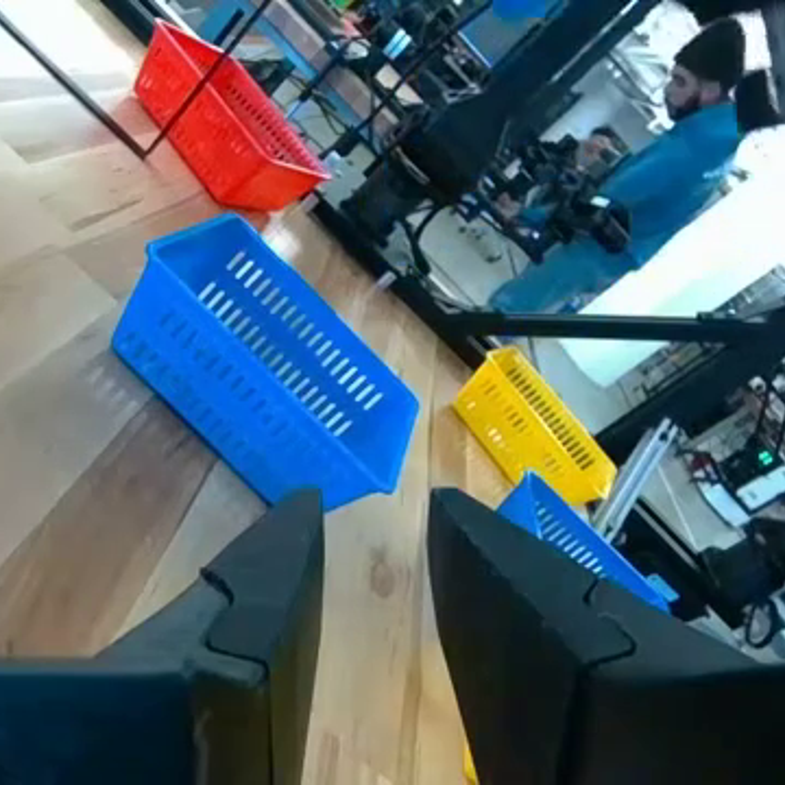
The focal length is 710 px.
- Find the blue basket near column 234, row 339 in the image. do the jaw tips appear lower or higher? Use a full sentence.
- In the image, the jaw tips appear lower than the blue basket near column 234, row 339.
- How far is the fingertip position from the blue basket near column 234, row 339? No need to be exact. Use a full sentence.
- The distance separating the blue basket near column 234, row 339 from the fingertips is 21 cm.
